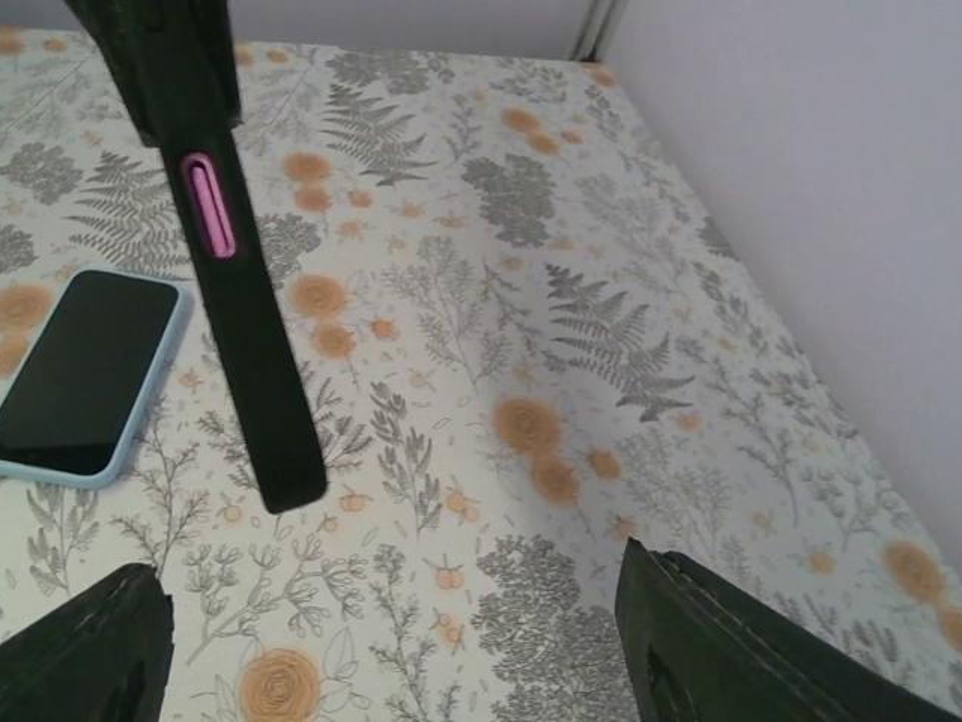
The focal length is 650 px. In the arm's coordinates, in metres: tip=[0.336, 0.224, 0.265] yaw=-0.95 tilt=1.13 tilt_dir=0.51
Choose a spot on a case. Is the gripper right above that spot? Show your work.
Case: pixel (14, 470)
Going straight down, the gripper lands: below the image
Gap right in the image ≈ -0.162 m
Gap up in the image ≈ 0.136 m
Image right, in the arm's axes = (cos(yaw), sin(yaw)) = (cos(-0.95), sin(-0.95)) = (0.582, -0.813)
Image up, in the arm's axes = (-sin(yaw), cos(yaw)) = (0.813, 0.582)
Move = gap right · image right + gap up · image up = -0.162 · (0.582, -0.813) + 0.136 · (0.813, 0.582) = (0.016, 0.211) m
Target = tip + move = (0.336, 0.224) + (0.016, 0.211) = (0.352, 0.435) m
Distance to move = √(0.016² + 0.211²) = 0.212 m
Lined up (within 0.02 m)? 0.212 ≥ 0.02, so no
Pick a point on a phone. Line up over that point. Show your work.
Phone: pixel (75, 399)
Going straight down, the gripper lands: below the image
Gap right in the image ≈ -0.144 m
Gap up in the image ≈ 0.182 m
Image right, in the arm's axes = (cos(yaw), sin(yaw)) = (cos(-0.95), sin(-0.95)) = (0.582, -0.813)
Image up, in the arm's axes = (-sin(yaw), cos(yaw)) = (0.813, 0.582)
Move = gap right · image right + gap up · image up = -0.144 · (0.582, -0.813) + 0.182 · (0.813, 0.582) = (0.064, 0.223) m
Target = tip + move = (0.336, 0.224) + (0.064, 0.223) = (0.400, 0.447) m
Distance to move = √(0.064² + 0.223²) = 0.232 m
Lined up before moving (within 0.02 m)? 0.232 ≥ 0.02, so no
